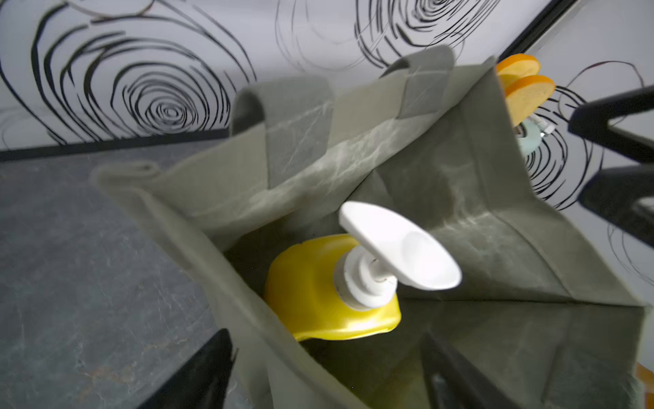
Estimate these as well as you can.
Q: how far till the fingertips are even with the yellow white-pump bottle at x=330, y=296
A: 2 inches
